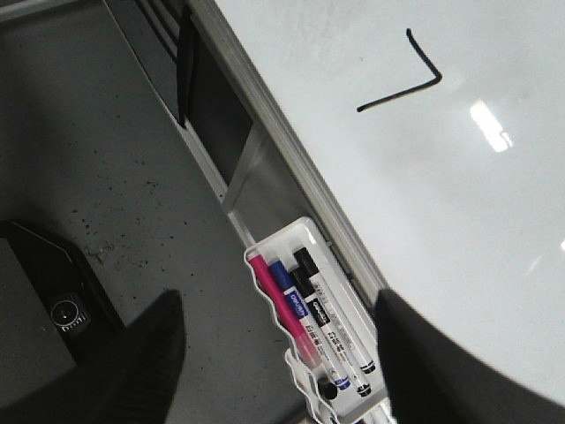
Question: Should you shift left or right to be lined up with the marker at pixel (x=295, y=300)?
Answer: Right.

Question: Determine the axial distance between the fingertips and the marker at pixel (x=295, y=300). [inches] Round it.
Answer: Around 11 in.

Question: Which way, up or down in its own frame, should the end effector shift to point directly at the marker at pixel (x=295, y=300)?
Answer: Down.

